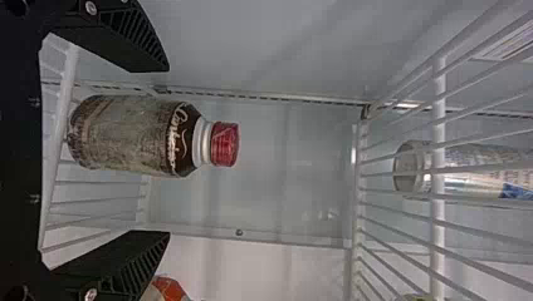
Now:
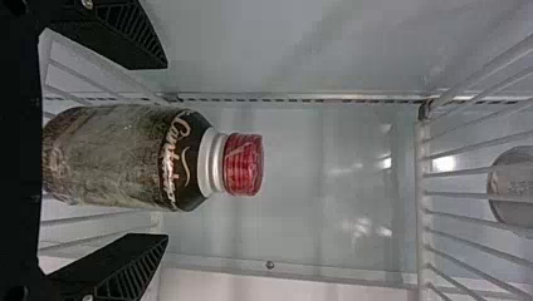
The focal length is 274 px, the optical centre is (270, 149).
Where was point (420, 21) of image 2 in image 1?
[351, 51]
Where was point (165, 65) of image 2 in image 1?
[167, 68]
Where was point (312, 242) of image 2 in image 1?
[274, 214]
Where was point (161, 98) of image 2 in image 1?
[152, 89]
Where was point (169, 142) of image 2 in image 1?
[173, 125]
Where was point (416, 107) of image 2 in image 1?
[360, 109]
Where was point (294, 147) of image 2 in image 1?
[263, 136]
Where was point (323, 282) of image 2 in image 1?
[281, 244]
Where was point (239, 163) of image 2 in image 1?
[222, 143]
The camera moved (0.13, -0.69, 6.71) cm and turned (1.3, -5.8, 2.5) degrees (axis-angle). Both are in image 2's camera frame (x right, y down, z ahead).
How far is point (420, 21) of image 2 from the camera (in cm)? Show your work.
Match in image 1: (351, 51)
Lens distortion: small
With the camera's turn undone = (351, 51) rotated by (-1.3, 5.8, -2.5) degrees = (377, 51)
Disparity in x = 377 − 420 = -43 px
Pixels from centre = 377 − 270 = 107 px
Depth = (focal length × move right − pixels from centre × move ahead) / disparity = (274 × 0.13 − 107 × 6.71) / (-43) = (35.62 − 717.97) / (-43) = -682.35 / (-43) = 15.9 cm
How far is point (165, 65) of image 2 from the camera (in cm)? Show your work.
Match in image 1: (167, 68)
Lens distortion: small
With the camera's turn undone = (167, 68) rotated by (-1.3, 5.8, -2.5) degrees = (195, 81)
Disparity in x = 195 − 165 = 30 px
Pixels from centre = 195 − 270 = -75 px
Depth = (focal length × move right − pixels from centre × move ahead) / disparity = (274 × 0.13 − (-75) × 6.71) / 30 = (35.62 − (-503.25)) / 30 = 538.87 / 30 = 18.0 cm
